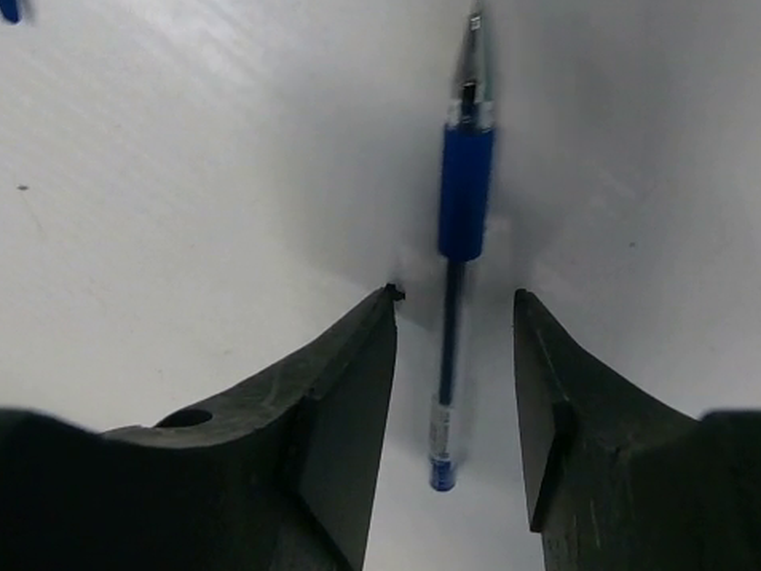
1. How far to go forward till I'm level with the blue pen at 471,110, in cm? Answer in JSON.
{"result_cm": 1.4}
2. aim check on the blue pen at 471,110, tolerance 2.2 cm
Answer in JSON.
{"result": false}
